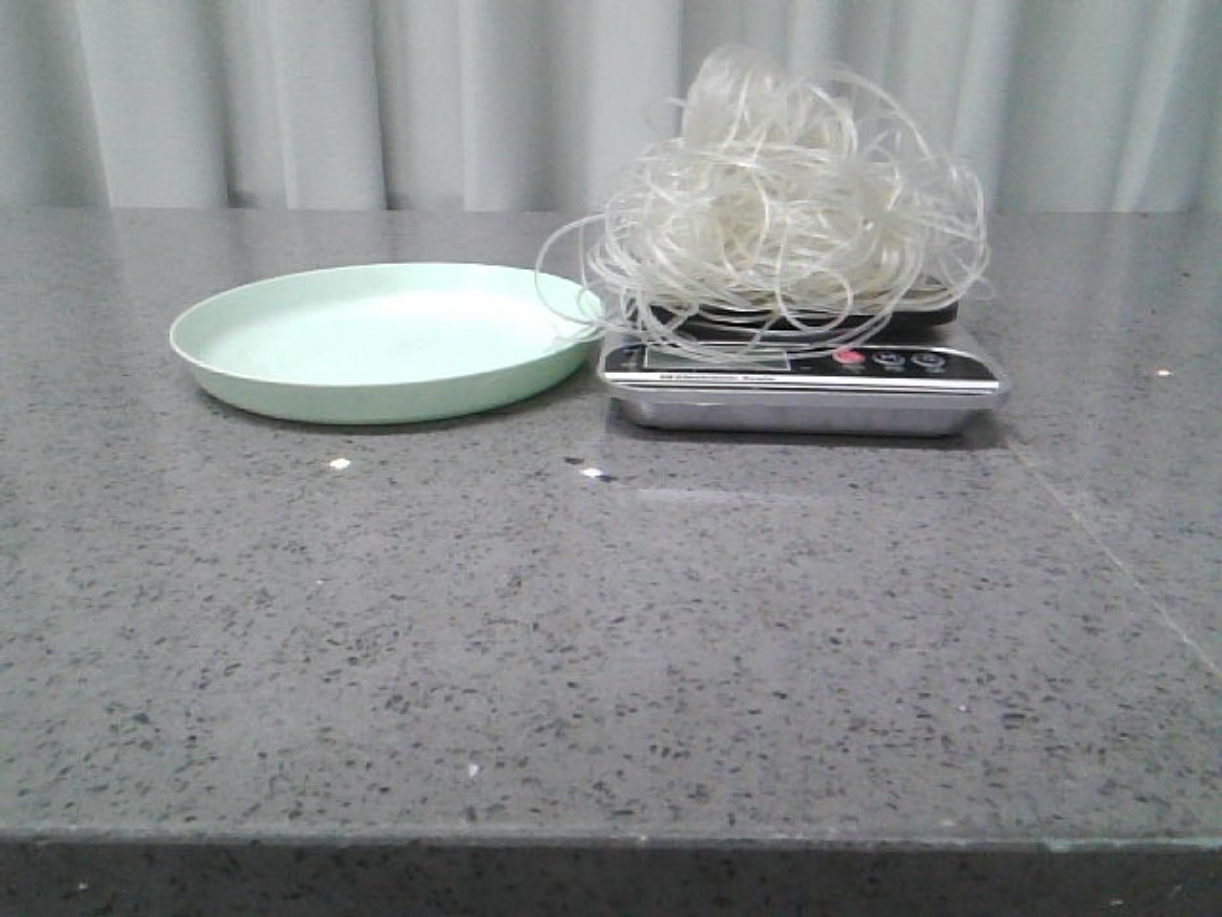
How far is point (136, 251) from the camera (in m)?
0.780
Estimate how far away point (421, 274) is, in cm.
49.8
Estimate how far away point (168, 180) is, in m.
0.762
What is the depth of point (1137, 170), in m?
0.748
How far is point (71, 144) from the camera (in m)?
0.823
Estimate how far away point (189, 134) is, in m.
0.753
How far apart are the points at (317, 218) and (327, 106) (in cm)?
8.8
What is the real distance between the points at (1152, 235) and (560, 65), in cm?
50.9
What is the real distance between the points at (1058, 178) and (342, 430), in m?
0.719
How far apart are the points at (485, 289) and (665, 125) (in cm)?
31.4
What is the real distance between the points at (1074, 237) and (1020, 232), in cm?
4.4
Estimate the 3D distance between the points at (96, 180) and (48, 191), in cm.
5.2
